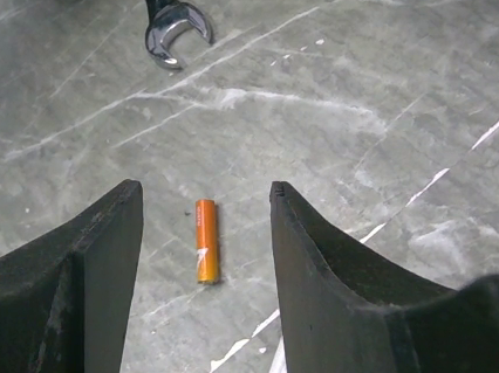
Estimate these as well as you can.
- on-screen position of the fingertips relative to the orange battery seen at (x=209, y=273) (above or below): above
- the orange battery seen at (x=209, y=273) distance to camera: 10.0 inches
